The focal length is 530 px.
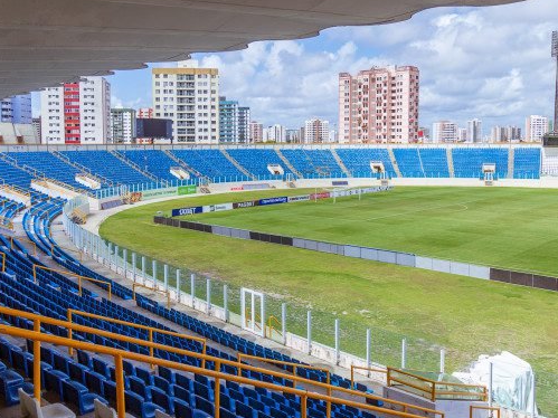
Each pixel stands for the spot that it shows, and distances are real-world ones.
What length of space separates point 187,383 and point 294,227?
3240cm

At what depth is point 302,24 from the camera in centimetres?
798

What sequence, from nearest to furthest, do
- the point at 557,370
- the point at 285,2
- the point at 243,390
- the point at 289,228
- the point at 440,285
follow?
the point at 285,2
the point at 243,390
the point at 557,370
the point at 440,285
the point at 289,228

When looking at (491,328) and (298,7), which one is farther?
(491,328)

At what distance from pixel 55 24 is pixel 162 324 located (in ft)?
33.0

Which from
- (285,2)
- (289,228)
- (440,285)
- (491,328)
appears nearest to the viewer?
(285,2)

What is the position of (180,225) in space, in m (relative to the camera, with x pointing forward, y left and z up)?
(40.21, 7.43, -1.21)

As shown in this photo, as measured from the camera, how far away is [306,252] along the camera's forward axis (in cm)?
3152

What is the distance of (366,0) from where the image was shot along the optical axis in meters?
6.63

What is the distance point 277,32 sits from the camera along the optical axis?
8.55 meters

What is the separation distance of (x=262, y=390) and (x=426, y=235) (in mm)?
28956

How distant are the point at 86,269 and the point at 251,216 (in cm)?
2626

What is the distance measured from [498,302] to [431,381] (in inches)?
449

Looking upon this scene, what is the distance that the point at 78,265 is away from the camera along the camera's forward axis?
2198 cm

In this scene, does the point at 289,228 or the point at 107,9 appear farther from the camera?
the point at 289,228

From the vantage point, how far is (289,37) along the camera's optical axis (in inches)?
353

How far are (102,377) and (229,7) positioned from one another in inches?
203

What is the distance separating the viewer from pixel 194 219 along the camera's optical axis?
1747 inches

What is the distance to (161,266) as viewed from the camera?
20.9m

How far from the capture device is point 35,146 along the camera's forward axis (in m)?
62.1

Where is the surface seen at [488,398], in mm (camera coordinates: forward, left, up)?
(12390, -4696, -4254)

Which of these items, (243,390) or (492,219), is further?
(492,219)

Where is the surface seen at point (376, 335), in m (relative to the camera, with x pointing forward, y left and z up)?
(16.21, -2.89, -3.77)
